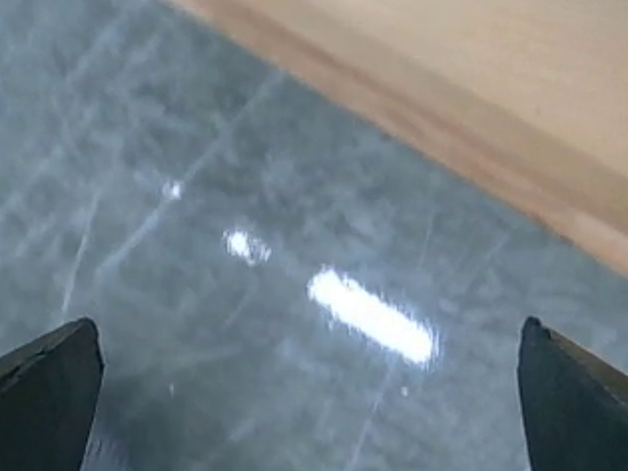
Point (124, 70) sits 46.0 centimeters from the camera.
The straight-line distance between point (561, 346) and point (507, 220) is 23.5 centimeters.
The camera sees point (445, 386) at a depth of 36.8 centimeters.
